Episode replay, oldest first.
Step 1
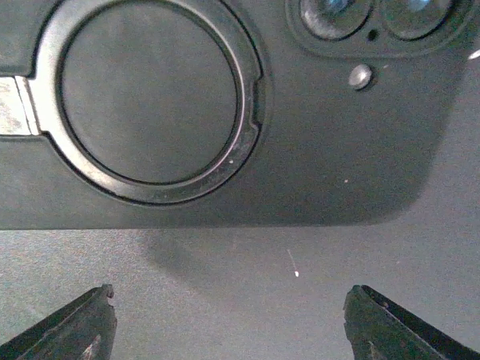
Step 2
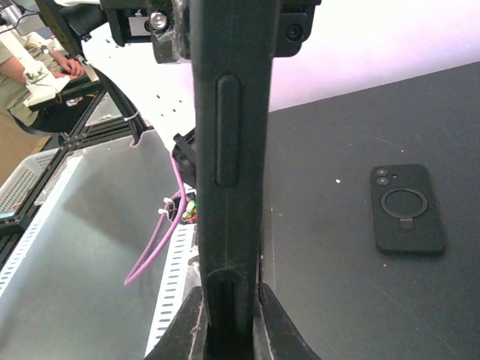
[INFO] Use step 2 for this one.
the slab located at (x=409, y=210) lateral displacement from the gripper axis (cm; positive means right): 23.8
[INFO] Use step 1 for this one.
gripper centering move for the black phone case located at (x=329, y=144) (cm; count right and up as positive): [3.0, 4.4]
